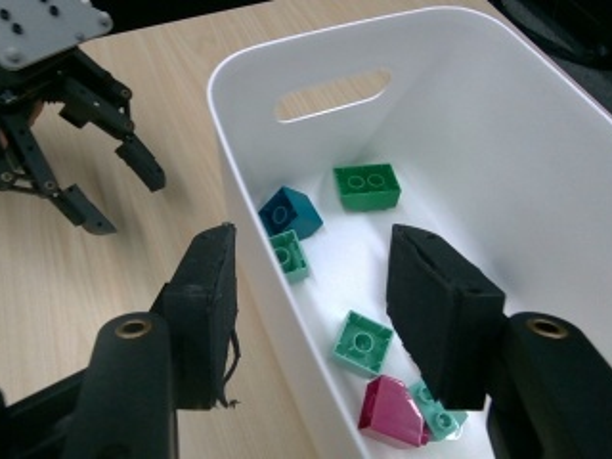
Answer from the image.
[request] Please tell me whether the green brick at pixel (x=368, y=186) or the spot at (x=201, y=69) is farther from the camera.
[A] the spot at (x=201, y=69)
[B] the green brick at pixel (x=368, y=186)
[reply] A
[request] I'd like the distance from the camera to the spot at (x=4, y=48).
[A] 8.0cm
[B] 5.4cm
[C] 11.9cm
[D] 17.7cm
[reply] D
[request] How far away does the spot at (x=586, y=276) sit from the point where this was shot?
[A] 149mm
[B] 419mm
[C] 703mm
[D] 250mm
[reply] D
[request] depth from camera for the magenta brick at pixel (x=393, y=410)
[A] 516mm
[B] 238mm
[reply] B
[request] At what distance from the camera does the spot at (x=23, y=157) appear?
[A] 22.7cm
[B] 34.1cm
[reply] A
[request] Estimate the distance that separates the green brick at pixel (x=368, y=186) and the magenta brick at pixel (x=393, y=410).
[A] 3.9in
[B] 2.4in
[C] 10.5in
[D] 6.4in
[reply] D
